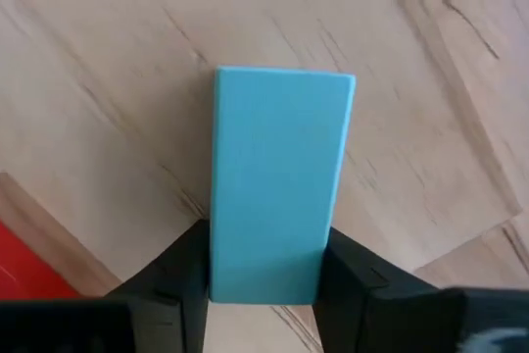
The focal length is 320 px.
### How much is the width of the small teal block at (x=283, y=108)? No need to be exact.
3 cm

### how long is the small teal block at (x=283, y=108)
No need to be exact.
6 cm

